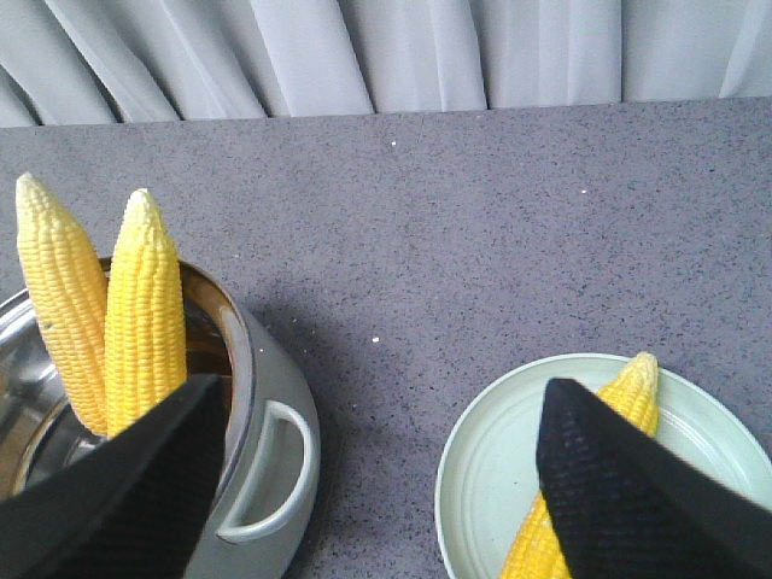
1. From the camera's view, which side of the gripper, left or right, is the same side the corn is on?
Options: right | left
left
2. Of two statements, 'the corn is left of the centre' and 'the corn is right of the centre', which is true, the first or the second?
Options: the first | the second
the first
